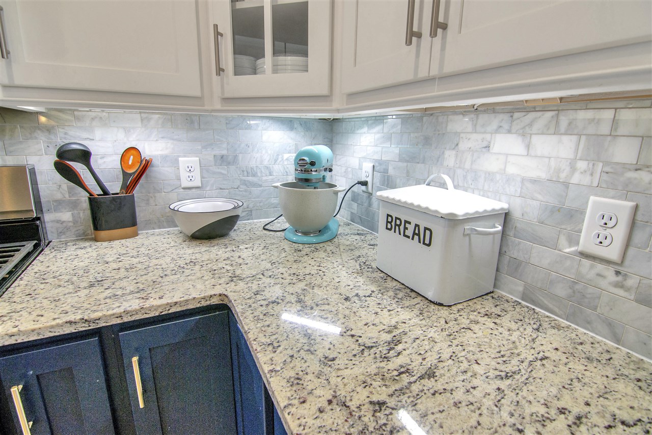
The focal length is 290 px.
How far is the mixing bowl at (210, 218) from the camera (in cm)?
114.4
